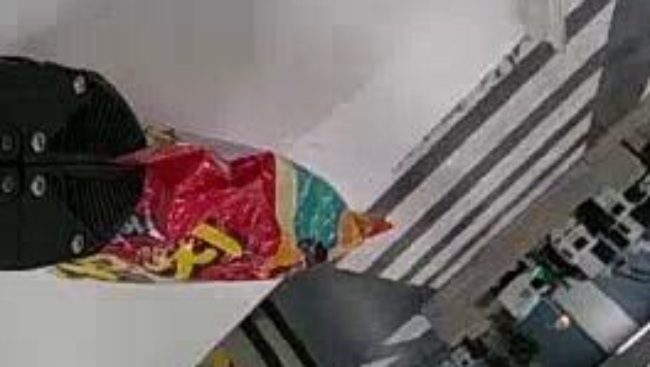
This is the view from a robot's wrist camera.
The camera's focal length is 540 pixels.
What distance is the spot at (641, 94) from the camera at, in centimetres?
Somewhere near 564.8 centimetres.
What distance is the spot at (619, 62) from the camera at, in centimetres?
Somewhere near 408.2 centimetres.
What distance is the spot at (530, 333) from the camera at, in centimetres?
Somewhere near 1332.2 centimetres.
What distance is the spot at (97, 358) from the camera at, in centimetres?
Somewhere near 50.7 centimetres.
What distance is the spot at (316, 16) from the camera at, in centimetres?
Somewhere near 36.0 centimetres.
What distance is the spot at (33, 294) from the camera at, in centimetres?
Somewhere near 37.9 centimetres.
